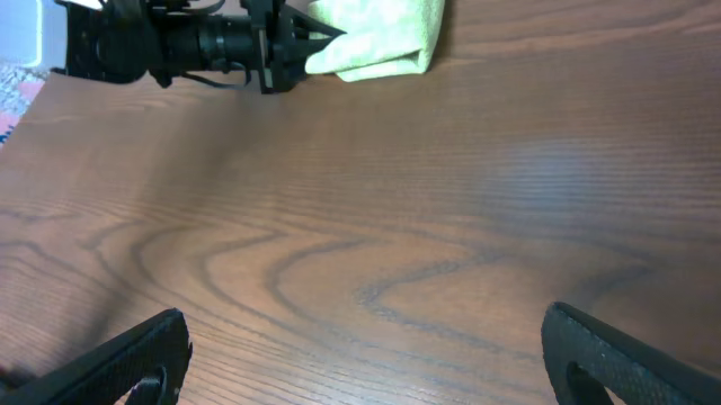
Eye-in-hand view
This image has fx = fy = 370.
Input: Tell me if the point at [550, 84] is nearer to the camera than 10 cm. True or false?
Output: False.
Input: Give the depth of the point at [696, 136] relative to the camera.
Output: ~23.3 cm.
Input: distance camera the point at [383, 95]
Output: ~36.2 cm.
